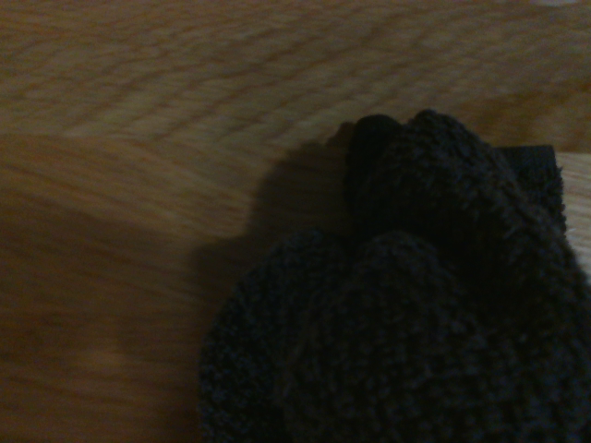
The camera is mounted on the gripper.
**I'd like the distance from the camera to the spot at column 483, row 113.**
About 18.0 cm

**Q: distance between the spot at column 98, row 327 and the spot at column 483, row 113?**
About 13.4 cm

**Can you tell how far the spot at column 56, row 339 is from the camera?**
About 15.9 cm

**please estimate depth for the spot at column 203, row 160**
About 17.0 cm

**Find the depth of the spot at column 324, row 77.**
About 17.7 cm

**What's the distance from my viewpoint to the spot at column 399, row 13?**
About 18.2 cm

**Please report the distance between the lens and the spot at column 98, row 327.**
About 16.0 cm

